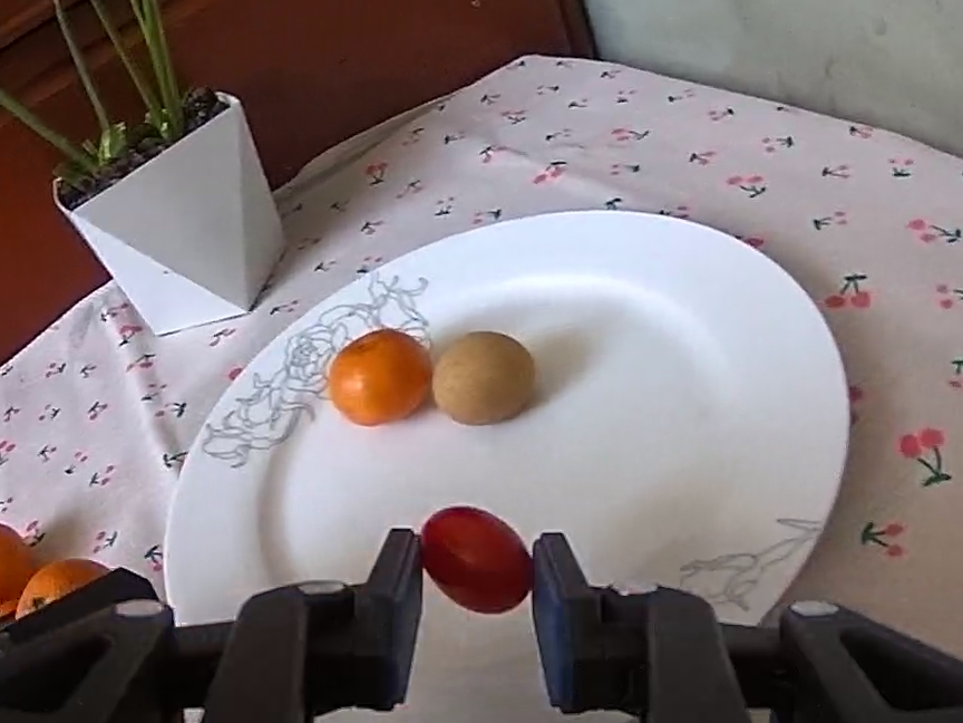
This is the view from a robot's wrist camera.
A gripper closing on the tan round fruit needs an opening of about 30 millimetres.
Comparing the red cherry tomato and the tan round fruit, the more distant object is the tan round fruit.
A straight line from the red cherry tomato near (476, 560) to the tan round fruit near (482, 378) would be 105 millimetres long.
